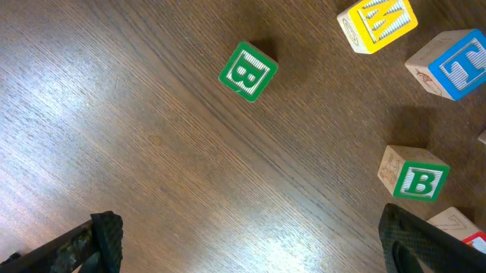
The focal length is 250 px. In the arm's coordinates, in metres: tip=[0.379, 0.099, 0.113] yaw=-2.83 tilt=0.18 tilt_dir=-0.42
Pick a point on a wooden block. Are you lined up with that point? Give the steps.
Wooden block: pixel (446, 65)
Going straight down, the gripper lands at: (262, 130)
Gap right in the picture ~ 0.110 m
Gap up in the picture ~ 0.056 m
Picture right, in the arm's axes = (cos(yaw), sin(yaw)) = (cos(-2.83), sin(-2.83)) = (-0.952, -0.307)
Picture up, in the arm's axes = (-sin(yaw), cos(yaw)) = (0.307, -0.952)
Move = gap right * picture right + gap up * picture up = 0.110 * (-0.952, -0.307) + 0.056 * (0.307, -0.952) = (-0.088, -0.087) m
Target = tip + move = (0.379, 0.099) + (-0.088, -0.087) = (0.291, 0.012) m
Distance to move = sqrt((-0.088)**2 + (-0.087)**2) = 0.124 m
Lined up (within 0.02 m)? 0.124 >= 0.02, so no
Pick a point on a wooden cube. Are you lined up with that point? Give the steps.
Wooden cube: pixel (414, 171)
Going straight down, the gripper lands at: (262, 130)
Gap right in the picture ~ 0.108 m
Gap up in the picture ~ -0.016 m
Picture right, in the arm's axes = (cos(yaw), sin(yaw)) = (cos(-2.83), sin(-2.83)) = (-0.952, -0.307)
Picture up, in the arm's axes = (-sin(yaw), cos(yaw)) = (0.307, -0.952)
Move = gap right * picture right + gap up * picture up = 0.108 * (-0.952, -0.307) + (-0.016) * (0.307, -0.952) = (-0.108, -0.018) m
Target = tip + move = (0.379, 0.099) + (-0.108, -0.018) = (0.271, 0.081) m
Distance to move = sqrt((-0.108)**2 + (-0.018)**2) = 0.109 m
Lined up (within 0.02 m)? 0.109 >= 0.02, so no
